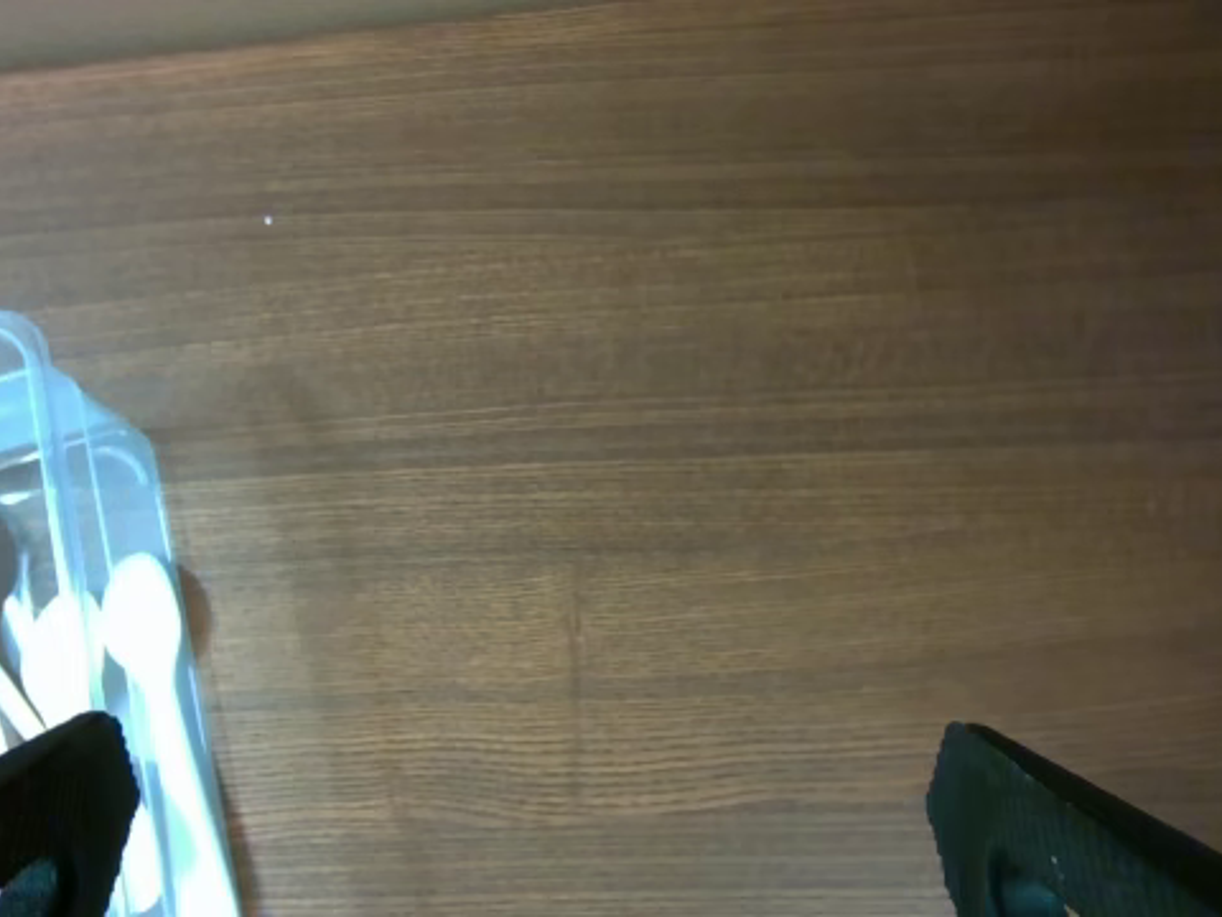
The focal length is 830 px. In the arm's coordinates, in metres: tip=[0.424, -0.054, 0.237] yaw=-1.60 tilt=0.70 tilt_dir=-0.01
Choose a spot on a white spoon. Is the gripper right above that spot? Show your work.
White spoon: at (138, 602)
Where the gripper would land: (544, 708)
Gap right in the image ≈ -0.168 m
Gap up in the image ≈ 0.041 m
Image right, in the arm's axes = (cos(yaw), sin(yaw)) = (cos(-1.60), sin(-1.60)) = (-0.029, -1.000)
Image up, in the arm's axes = (-sin(yaw), cos(yaw)) = (1.000, -0.029)
Move = gap right · image right + gap up · image up = -0.168 · (-0.029, -1.000) + 0.041 · (1.000, -0.029) = (0.046, 0.167) m
Goal = tip + move = (0.424, -0.054) + (0.046, 0.167) = (0.470, 0.113) m
Distance to move = √(0.046² + 0.167²) = 0.173 m
Lined up (within 0.02 m)? 0.173 ≥ 0.02, so no
